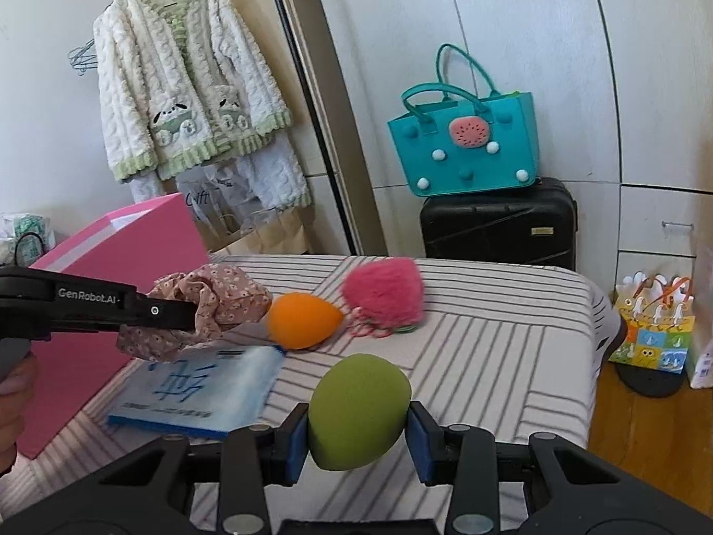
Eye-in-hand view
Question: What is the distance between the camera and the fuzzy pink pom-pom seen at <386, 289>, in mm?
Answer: 256

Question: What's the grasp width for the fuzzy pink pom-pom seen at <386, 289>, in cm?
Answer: 5.5

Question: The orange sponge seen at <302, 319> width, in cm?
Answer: 4.5

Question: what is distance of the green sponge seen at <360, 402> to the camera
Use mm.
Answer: 131

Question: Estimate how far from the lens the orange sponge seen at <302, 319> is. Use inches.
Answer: 10.4

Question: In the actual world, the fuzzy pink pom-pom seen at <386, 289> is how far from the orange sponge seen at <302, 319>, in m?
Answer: 0.061

